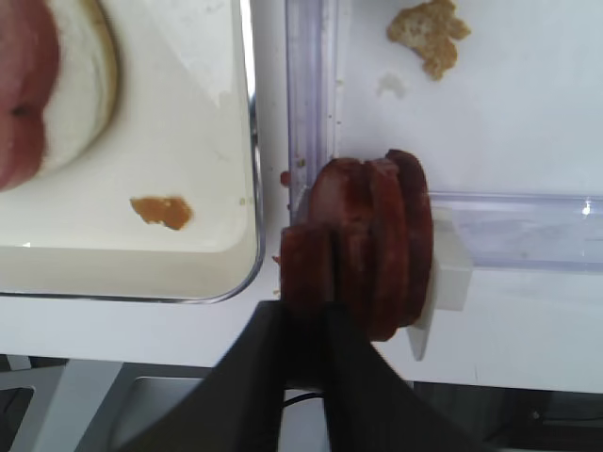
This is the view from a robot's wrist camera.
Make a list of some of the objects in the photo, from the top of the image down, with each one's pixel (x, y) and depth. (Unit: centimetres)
brown food crumb: [429, 29], 16.0 cm
white bread slice: [80, 106], 16.5 cm
white plastic tray: [519, 110], 17.0 cm
white plastic tray: [180, 124], 18.0 cm
clear plastic container: [509, 142], 17.5 cm
brown food crumb: [285, 176], 18.9 cm
brown food crumb: [173, 213], 19.8 cm
white plastic part: [451, 273], 14.7 cm

